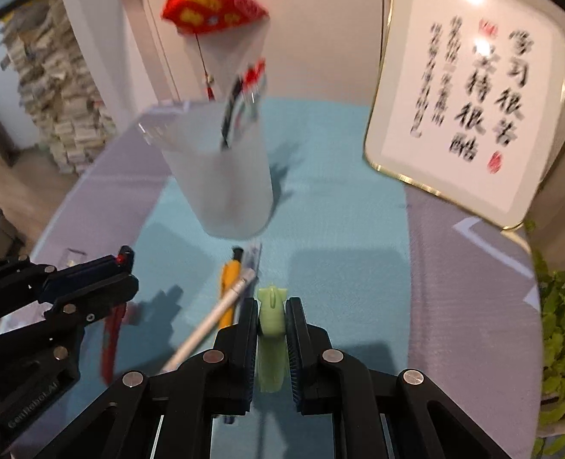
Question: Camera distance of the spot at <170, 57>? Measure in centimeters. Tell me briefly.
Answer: 53.1 cm from the camera.

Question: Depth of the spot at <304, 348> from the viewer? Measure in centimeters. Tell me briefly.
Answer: Estimated at 8.0 cm.

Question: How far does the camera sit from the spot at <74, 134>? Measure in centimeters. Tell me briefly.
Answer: About 91.5 cm.

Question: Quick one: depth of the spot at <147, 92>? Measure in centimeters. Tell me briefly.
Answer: 56.9 cm, roughly.

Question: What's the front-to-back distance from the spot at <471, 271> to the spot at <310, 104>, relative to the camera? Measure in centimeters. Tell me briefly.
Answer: Just about 17.1 cm.

